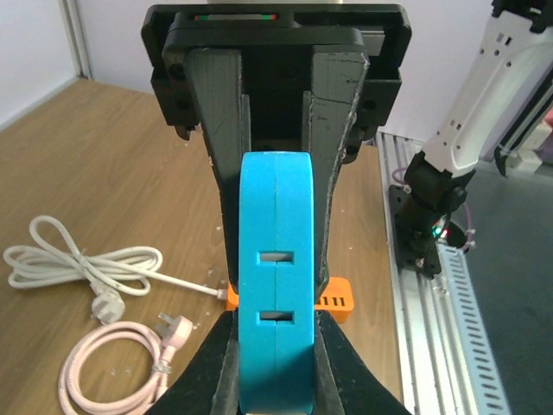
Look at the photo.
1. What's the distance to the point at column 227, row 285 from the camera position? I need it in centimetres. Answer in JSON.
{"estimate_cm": 45}
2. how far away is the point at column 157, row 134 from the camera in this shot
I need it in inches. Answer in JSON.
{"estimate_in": 26}
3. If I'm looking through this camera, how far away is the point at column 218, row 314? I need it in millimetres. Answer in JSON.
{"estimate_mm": 422}
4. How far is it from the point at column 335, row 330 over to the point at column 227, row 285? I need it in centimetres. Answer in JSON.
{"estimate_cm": 39}
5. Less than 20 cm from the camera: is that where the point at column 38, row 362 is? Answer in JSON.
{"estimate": false}
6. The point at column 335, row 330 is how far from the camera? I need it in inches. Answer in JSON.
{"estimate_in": 3}
